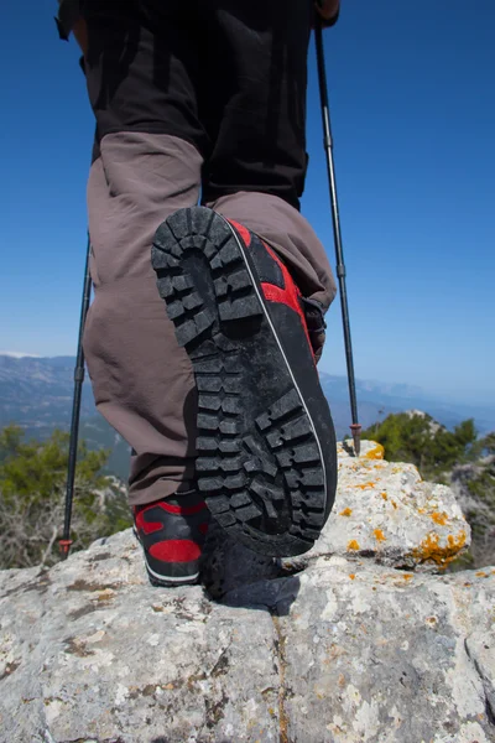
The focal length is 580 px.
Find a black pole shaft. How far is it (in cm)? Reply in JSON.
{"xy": [337, 230], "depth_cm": 141.1}
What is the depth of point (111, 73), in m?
0.823
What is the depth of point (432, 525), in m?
0.996
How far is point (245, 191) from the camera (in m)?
0.888
